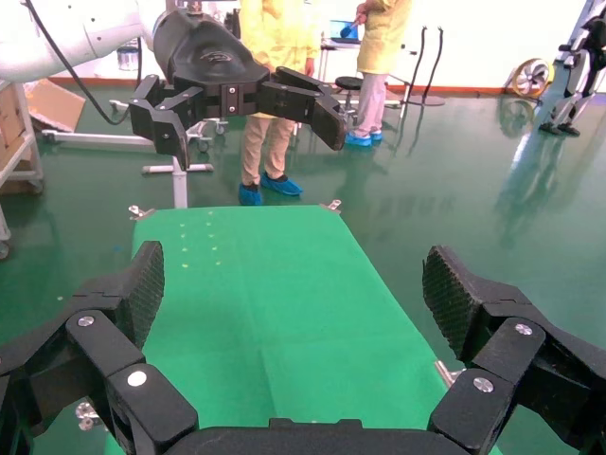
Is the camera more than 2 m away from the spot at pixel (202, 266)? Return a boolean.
false
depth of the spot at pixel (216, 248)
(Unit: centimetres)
108 cm
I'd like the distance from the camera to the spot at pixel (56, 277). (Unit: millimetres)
1756 mm
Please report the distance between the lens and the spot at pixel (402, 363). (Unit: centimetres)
81 cm
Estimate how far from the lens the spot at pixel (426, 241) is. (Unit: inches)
96 in
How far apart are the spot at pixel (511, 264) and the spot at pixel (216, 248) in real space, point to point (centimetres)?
182 cm
